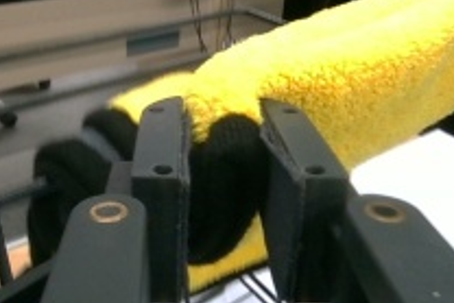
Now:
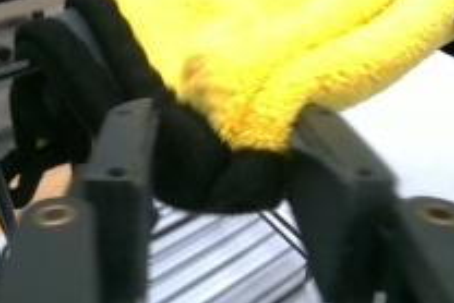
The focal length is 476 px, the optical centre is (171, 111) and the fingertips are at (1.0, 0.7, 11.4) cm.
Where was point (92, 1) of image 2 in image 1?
[107, 118]
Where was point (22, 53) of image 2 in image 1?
[43, 170]
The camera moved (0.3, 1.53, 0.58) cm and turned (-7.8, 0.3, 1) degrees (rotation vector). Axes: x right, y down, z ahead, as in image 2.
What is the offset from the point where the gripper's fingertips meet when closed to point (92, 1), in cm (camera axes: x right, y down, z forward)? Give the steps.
In image 1: (107, 118)
Lens distortion: small
Corrected for the turn = (107, 118) rotated by (7.8, -0.3, -1) degrees = (104, 54)
Disparity in y = 54 − 1 = 53 px
Pixels from centre = 54 − 111 = -57 px
Depth = (focal length × move down − pixels from centre × move ahead) / disparity = (476 × 1.53 − (-57) × 0.58) / 53 = (728.28 − (-33.06)) / 53 = 761.34 / 53 = 14.4 cm
Right of the camera = (x − centre x) × depth / focal length = (92 − 171) × 14.4 / 476 = -2.4 cm
Down from the camera = (y − centre y) × depth / focal length = (1 − 111) × 14.4 / 476 = -3.3 cm
Offset = (right, down, depth) − fingertips = (-2.4, -3.3, 14.4) − (1.0, 0.7, 11.4) = (-3.4, -4.0, 3.0) cm
Between the fingers? no
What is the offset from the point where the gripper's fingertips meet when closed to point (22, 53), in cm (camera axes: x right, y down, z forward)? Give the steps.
In image 1: (43, 170)
Lens distortion: small
Corrected for the turn = (43, 170) rotated by (7.8, -0.3, -1) degrees = (42, 107)
Disparity in y = 107 − 53 = 54 px
Pixels from centre = 107 − 111 = -4 px
Depth = (focal length × move down − pixels from centre × move ahead) / disparity = (476 × 1.53 − (-4) × 0.58) / 54 = (728.28 − (-2.32)) / 54 = 730.6 / 54 = 13.5 cm
Right of the camera = (x − centre x) × depth / focal length = (22 − 171) × 13.5 / 476 = -4.2 cm
Down from the camera = (y − centre y) × depth / focal length = (53 − 111) × 13.5 / 476 = -1.6 cm
Offset = (right, down, depth) − fingertips = (-4.2, -1.6, 13.5) − (1.0, 0.7, 11.4) = (-5.2, -2.3, 2.1) cm
Between the fingers? no
